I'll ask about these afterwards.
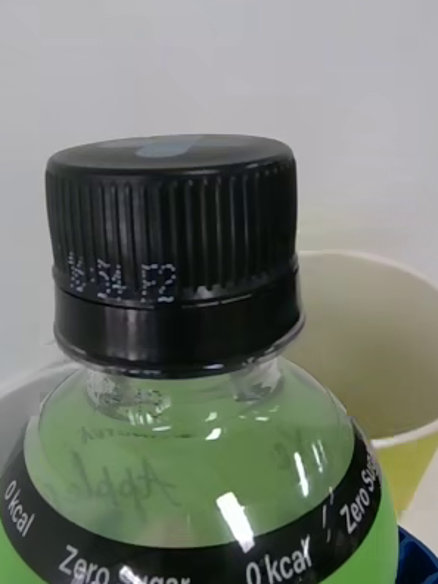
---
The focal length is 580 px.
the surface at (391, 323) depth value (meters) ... 0.51
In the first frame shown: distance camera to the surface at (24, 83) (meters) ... 0.32
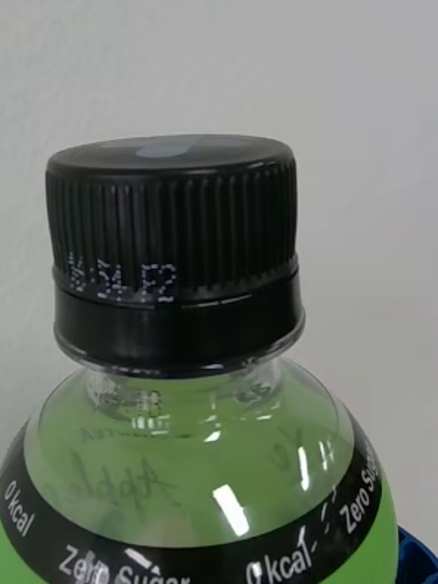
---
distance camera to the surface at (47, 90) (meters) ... 0.15
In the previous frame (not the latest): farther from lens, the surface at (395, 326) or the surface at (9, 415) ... surface at (395, 326)
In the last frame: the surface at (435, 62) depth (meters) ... 0.23
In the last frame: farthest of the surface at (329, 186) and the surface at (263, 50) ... surface at (329, 186)
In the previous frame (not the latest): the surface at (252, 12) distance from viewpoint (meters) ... 0.38
